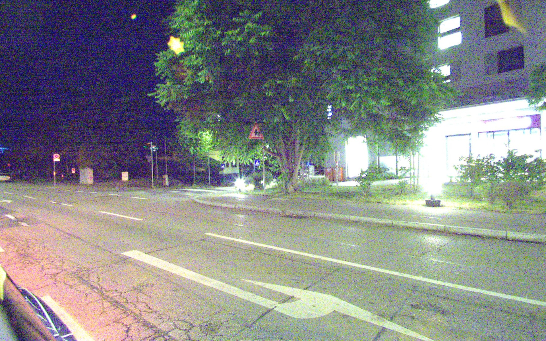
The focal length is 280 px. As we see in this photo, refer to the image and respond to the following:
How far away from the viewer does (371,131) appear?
44.3 feet

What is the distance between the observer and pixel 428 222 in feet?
21.8

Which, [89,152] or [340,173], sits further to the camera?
[89,152]

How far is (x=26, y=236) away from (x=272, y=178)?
16572 millimetres

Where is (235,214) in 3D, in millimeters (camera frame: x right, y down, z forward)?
(-1084, 1403, 9136)

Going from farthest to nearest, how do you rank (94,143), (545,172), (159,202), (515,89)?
1. (94,143)
2. (515,89)
3. (159,202)
4. (545,172)

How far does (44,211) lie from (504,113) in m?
23.3

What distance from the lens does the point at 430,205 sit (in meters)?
8.64

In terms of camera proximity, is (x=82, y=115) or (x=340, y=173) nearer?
(x=340, y=173)

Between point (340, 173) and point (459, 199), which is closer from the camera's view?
point (459, 199)

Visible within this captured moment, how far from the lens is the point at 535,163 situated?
28.5 feet

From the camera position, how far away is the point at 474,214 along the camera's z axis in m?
7.25

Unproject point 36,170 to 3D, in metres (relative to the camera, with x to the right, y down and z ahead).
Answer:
(-35.73, 0.07, 43.68)

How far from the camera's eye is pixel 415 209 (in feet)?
26.3

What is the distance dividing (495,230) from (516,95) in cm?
1199

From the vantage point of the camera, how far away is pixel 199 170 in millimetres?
38357

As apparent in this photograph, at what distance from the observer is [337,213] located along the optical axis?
26.4 ft

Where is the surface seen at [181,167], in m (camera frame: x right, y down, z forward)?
(-12.08, -0.29, 39.04)

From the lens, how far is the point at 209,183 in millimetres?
34640

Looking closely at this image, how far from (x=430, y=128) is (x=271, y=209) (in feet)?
25.1

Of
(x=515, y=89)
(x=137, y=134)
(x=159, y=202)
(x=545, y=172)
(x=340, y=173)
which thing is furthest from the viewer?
(x=137, y=134)

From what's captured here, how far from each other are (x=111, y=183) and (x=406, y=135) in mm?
29037

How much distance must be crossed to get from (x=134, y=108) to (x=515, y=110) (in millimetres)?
32774
